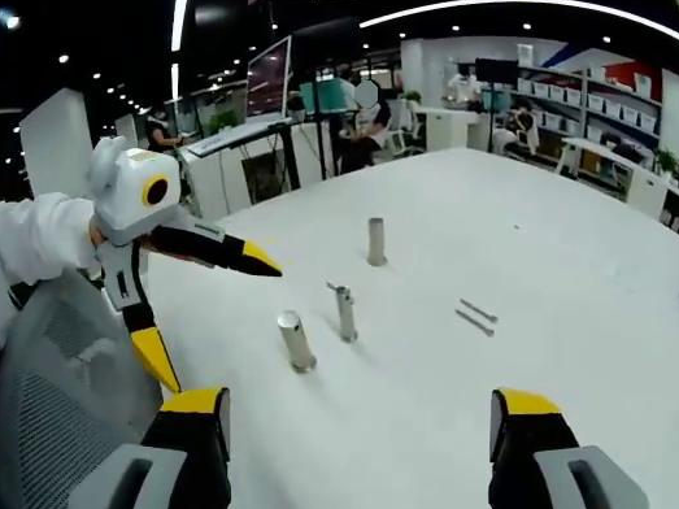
Q: which is deeper pixel (417, 175) or pixel (366, 359)
Return JSON.
A: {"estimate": "pixel (417, 175)"}
Q: Depth of pixel (297, 294) from the viewer? Give it in mm. Return JSON.
A: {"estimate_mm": 343}
Q: Calculate the distance from pixel (484, 223) to pixel (297, 294). Give it in mm. Return JSON.
A: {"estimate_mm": 349}
